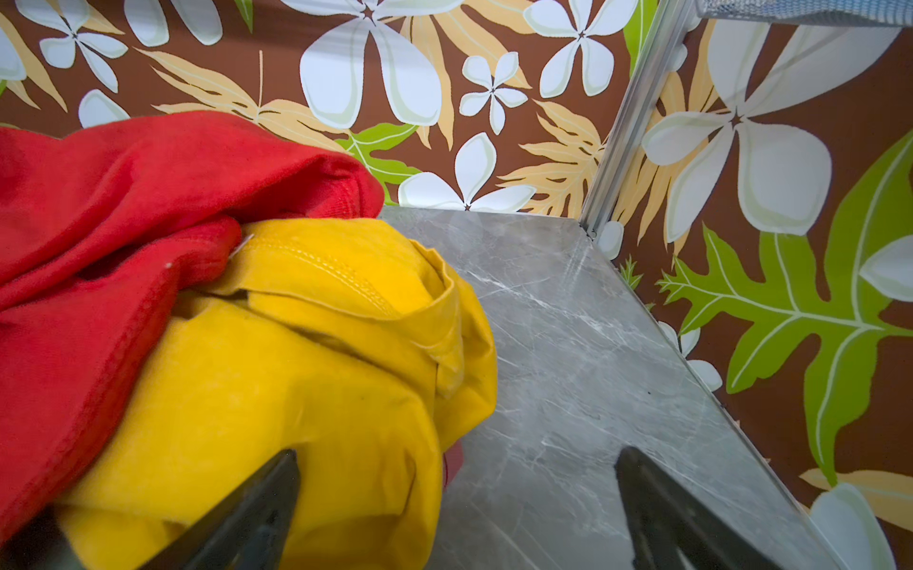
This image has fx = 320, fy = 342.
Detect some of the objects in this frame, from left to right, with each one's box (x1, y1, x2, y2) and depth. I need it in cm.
1. yellow cloth: [56, 219, 496, 570]; 11.4 cm
2. red cloth: [443, 440, 464, 488]; 22.1 cm

